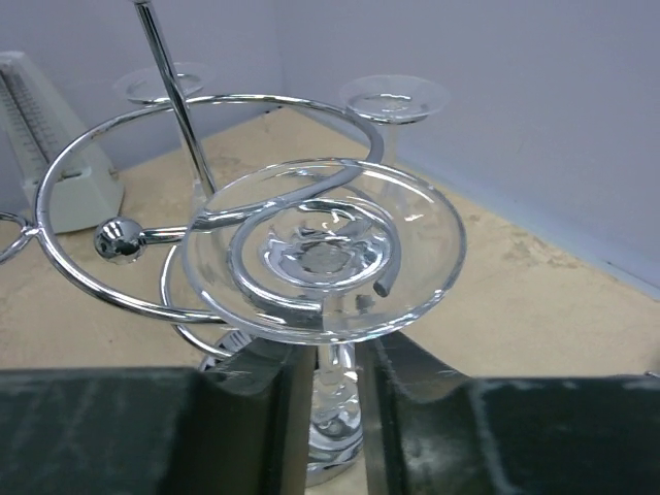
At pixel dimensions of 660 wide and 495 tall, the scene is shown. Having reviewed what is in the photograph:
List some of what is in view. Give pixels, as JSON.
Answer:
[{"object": "wine glass rack", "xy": [72, 165]}]

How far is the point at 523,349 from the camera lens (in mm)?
364

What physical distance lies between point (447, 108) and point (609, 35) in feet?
0.65

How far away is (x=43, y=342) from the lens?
1.318 ft

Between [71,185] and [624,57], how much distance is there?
1.978 feet

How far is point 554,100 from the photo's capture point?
1.370 feet

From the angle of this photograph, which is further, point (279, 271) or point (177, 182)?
point (177, 182)

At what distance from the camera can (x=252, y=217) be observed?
0.11 metres

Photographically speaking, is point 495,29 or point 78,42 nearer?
point 495,29

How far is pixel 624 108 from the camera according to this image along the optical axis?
1.221 feet

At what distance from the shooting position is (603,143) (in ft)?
1.31

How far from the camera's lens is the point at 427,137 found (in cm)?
57.5

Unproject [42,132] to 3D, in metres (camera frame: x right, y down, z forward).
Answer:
(-0.343, -0.141, 0.465)

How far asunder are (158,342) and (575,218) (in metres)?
0.47

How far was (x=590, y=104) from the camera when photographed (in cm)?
39.3

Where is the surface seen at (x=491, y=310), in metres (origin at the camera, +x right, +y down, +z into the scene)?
(0.150, 0.056, 0.397)

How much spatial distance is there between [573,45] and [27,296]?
0.63 metres

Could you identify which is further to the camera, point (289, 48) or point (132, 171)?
point (289, 48)
